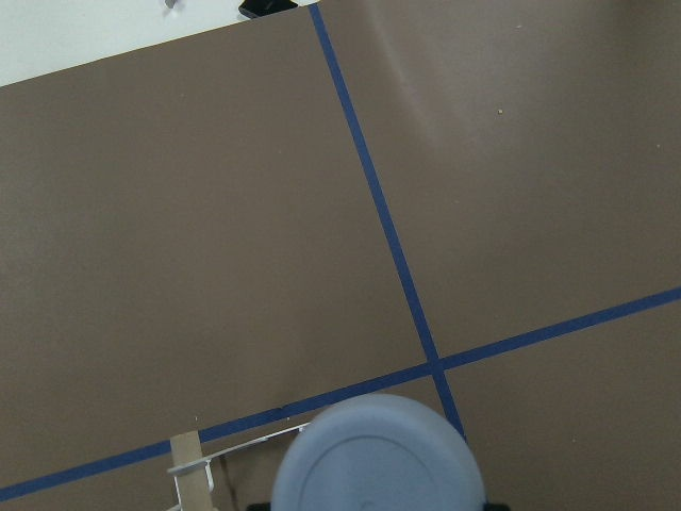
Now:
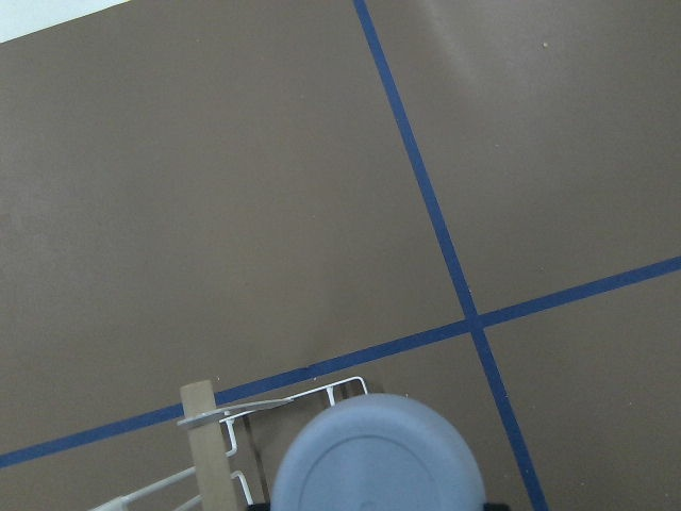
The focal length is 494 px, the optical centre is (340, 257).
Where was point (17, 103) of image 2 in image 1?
[4, 149]
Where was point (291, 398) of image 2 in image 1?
[265, 437]
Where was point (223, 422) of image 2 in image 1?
[201, 460]
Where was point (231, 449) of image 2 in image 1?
[209, 486]
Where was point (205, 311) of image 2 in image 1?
[185, 353]
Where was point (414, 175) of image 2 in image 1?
[382, 227]
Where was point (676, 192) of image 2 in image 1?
[614, 247]
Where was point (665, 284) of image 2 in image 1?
[605, 331]
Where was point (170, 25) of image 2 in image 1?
[156, 79]
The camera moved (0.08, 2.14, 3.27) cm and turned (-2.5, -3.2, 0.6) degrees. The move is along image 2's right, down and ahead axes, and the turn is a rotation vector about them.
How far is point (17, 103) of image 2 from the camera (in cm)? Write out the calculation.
Same point in image 1: (4, 149)
Lens distortion: small
Without the rotation = (4, 149) rotated by (2.5, 3.2, -0.6) degrees = (39, 134)
Shift in y = 134 - 103 = 31 px
Pixels from centre = 134 - 257 = -123 px
Depth = (focal length * move down - pixels from centre * move ahead) / shift = (494 * 2.14 - (-123) * 3.27) / 31 = (1057.16 - (-402.21)) / 31 = 1459.37 / 31 = 47.1 cm
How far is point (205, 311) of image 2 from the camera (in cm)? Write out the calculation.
Same point in image 1: (185, 353)
Lens distortion: small
Without the rotation = (185, 353) rotated by (2.5, 3.2, -0.6) degrees = (217, 331)
Shift in y = 331 - 311 = 20 px
Pixels from centre = 331 - 257 = 74 px
Depth = (focal length * move down - pixels from centre * move ahead) / shift = (494 * 2.14 - 74 * 3.27) / 20 = (1057.16 - 241.98) / 20 = 815.18 / 20 = 40.8 cm
